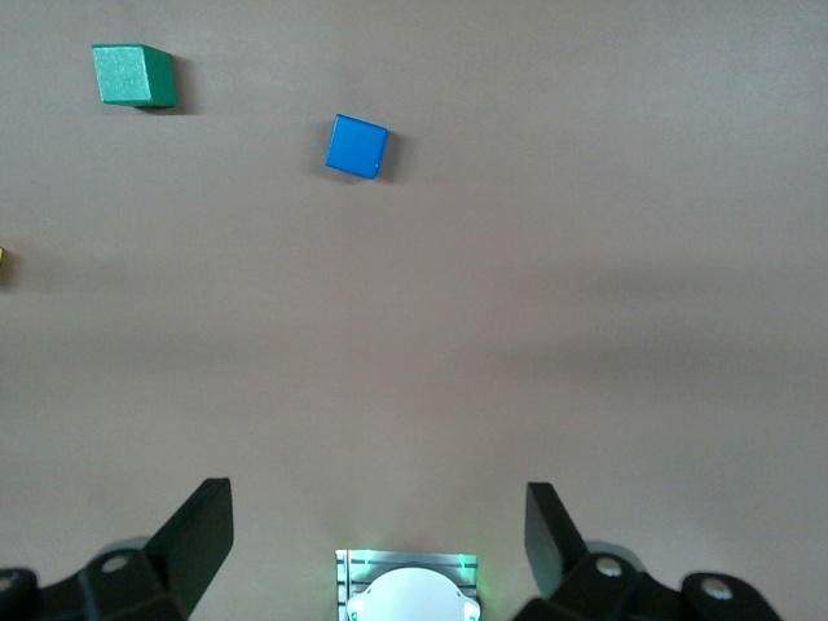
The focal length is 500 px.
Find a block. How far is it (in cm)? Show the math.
Position in the image: (133, 71)
Edge pixels: (134, 44), (134, 106)
Size in the image = 106 - 44 = 62 px
True size ≈ 5.3 cm
Depth = focal length × true size / size in the image = 500 × 5.3 / 62 = 42.7 cm
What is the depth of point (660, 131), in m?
0.511
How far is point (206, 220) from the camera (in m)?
0.550
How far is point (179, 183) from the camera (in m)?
0.538
